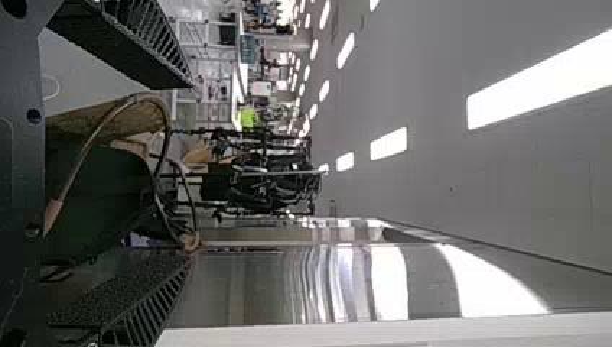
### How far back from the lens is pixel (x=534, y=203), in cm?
190.3 cm

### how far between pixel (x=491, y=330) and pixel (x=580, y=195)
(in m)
1.416 m

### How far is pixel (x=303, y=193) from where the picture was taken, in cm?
254.8 cm

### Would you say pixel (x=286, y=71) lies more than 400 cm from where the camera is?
yes

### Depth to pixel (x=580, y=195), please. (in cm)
163.2 cm

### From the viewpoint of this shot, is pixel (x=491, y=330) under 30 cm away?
no

